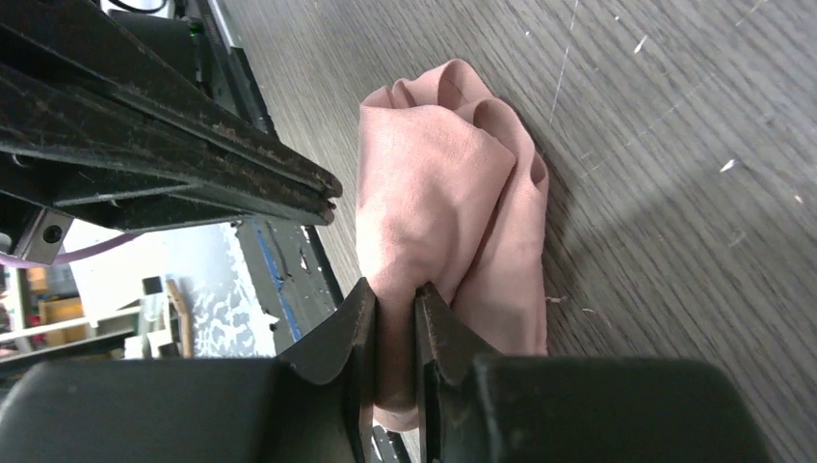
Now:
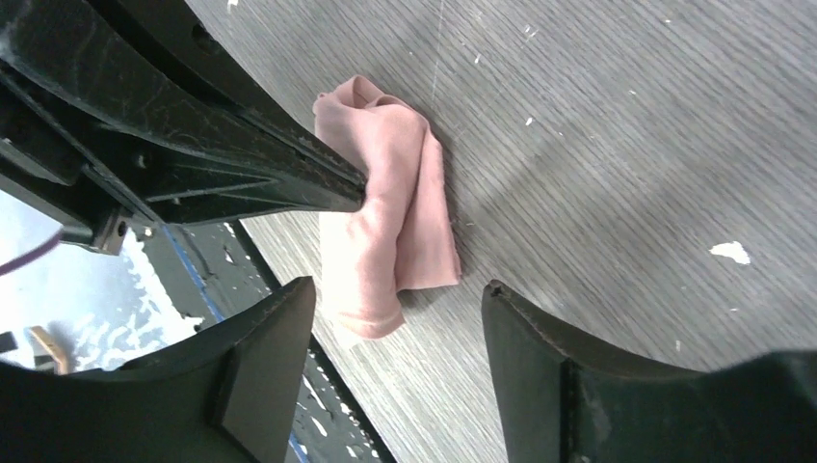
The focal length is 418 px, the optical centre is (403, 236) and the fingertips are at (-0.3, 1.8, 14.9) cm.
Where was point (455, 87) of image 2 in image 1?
[592, 91]
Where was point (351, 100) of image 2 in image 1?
[432, 98]
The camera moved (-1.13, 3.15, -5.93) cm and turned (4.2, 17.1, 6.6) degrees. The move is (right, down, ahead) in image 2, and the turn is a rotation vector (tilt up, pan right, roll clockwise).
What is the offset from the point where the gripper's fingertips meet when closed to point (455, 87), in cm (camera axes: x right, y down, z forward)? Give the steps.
In image 1: (592, 91)
Lens distortion: small
Corrected for the turn = (592, 91) rotated by (-4.2, -17.1, -6.6) degrees = (440, 122)
Parallax in y = 122 − 87 = 35 px
Pixels from centre = 122 − 236 = -114 px
Depth = (focal length × move down − pixels from centre × move ahead) ÷ parallax = (418 × 3.15 − (-114) × (-5.93)) ÷ 35 = (1316.7 − 676.02) ÷ 35 = 640.68 ÷ 35 = 18.3 cm
Right of the camera = (x − centre x) × depth ÷ focal length = (455 − 403) × 18.3 ÷ 418 = 2.3 cm
Down from the camera = (y − centre y) × depth ÷ focal length = (87 − 236) × 18.3 ÷ 418 = -6.5 cm
From the fingertips = (right, down, depth) − fingertips = (2.3, -6.5, 18.3) − (-0.3, 1.8, 14.9) = (2.6, -8.3, 3.4) cm
If I closed now, would that point be between the fingertips? no
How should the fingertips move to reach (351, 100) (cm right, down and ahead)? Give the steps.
In image 1: (432, 98)
Lens distortion: small
Corrected for the turn = (432, 98) rotated by (-4.2, -17.1, -6.6) degrees = (292, 133)
Parallax in x = 292 − 351 = -59 px
Pixels from centre = 292 − 403 = -111 px
Depth = (focal length × move right − pixels from centre × move ahead) ÷ parallax = (418 × (-1.13) − (-111) × (-5.93)) ÷ (-59) = (-472.34 − 658.23) ÷ (-59) = -1130.57 ÷ (-59) = 19.2 cm
Right of the camera = (x − centre x) × depth ÷ focal length = (351 − 403) × 19.2 ÷ 418 = -2.4 cm
Down from the camera = (y − centre y) × depth ÷ focal length = (100 − 236) × 19.2 ÷ 418 = -6.2 cm
From the fingertips = (right, down, depth) − fingertips = (-2.4, -6.2, 19.2) − (-0.3, 1.8, 14.9) = (-2.1, -8.0, 4.3) cm
If I closed now, would that point be between the fingertips? no
